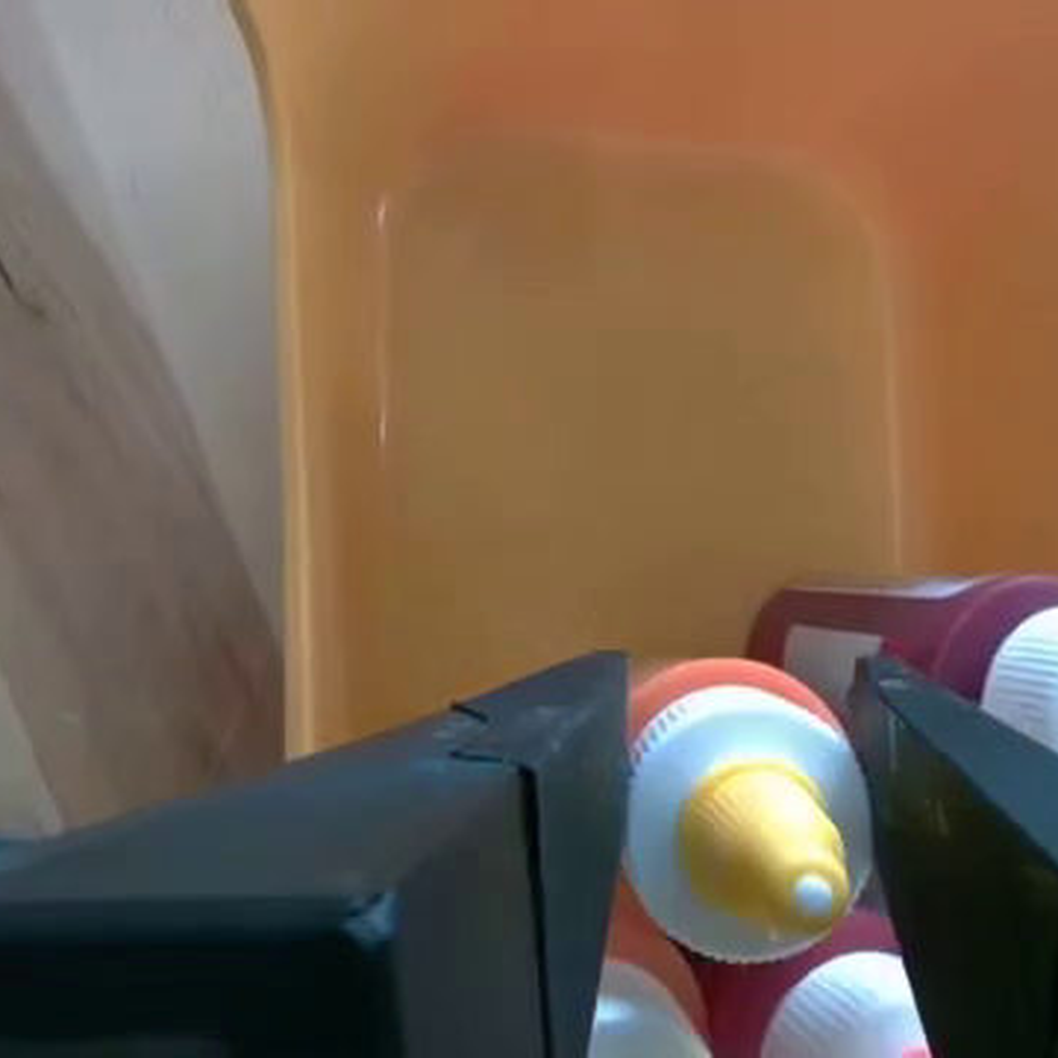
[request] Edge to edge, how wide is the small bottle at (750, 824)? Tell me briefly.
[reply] Width-wise, the small bottle at (750, 824) comes in at 2.4 centimeters.
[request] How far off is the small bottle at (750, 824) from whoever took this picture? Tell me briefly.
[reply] From where the picture was taken, the small bottle at (750, 824) is about 8.6 centimeters away.
